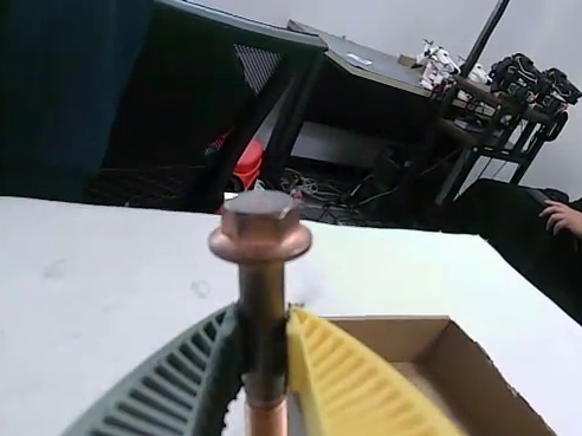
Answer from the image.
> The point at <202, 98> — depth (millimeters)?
775
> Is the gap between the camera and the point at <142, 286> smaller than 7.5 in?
No
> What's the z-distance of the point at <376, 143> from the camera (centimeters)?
278.4
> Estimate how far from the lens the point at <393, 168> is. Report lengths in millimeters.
2432
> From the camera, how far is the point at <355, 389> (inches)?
3.8
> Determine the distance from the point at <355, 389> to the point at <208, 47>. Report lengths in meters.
0.654
